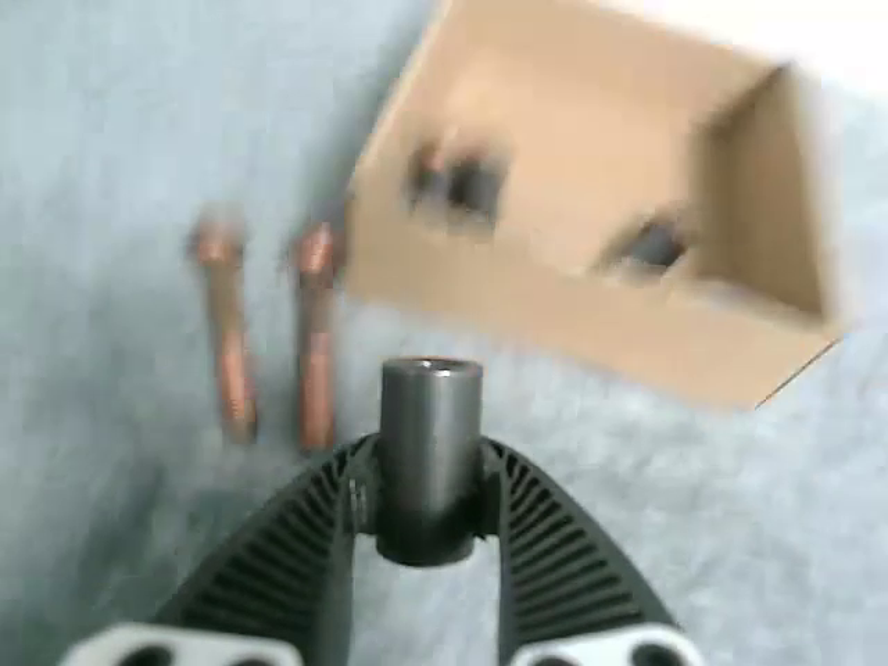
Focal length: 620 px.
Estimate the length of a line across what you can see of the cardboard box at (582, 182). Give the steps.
Real span ≈ 15.3 cm
Edge pixels: (380, 119), (822, 257)
Span in pixels = √((822 − 380)² + (257 − 119)²) = 463 px
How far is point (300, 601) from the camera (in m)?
0.08
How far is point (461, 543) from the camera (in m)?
0.12
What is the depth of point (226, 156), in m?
0.26
